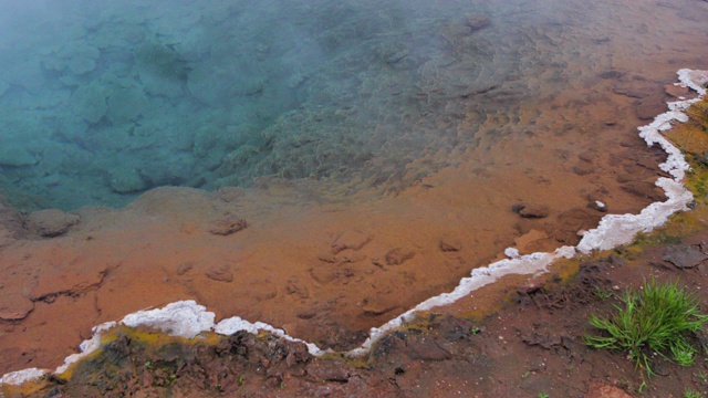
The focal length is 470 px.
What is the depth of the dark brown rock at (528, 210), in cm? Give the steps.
Opposite edges: (511, 210), (549, 211)
Real size ≈ 27.0 cm
Size in pixels = √((549 − 511)² + (211 − 210)²) = 38 px
Distance from the camera = focal length × real size ÷ size in pixels = 470 × 27.0 ÷ 38 = 333.9 cm
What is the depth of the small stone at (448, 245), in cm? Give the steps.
Opposite edges: (438, 244), (461, 244)
Real size ≈ 15.4 cm
Size in pixels = 461 − 438 = 23 px
Distance from the camera = focal length × real size ÷ size in pixels = 470 × 15.4 ÷ 23 = 314.7 cm
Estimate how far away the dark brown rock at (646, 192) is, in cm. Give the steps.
Opposite edges: (623, 184), (667, 198)
Real size ≈ 34.0 cm
Size in pixels = √((667 − 623)² + (198 − 184)²) = 46 px
Distance from the camera = focal length × real size ÷ size in pixels = 470 × 34.0 ÷ 46 = 347.4 cm
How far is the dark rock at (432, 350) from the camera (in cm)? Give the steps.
Opposite edges: (408, 349), (449, 351)
Real size ≈ 20.1 cm
Size in pixels = √((449 − 408)² + (351 − 349)²) = 41 px
Distance from the camera = focal length × real size ÷ size in pixels = 470 × 20.1 ÷ 41 = 230.4 cm
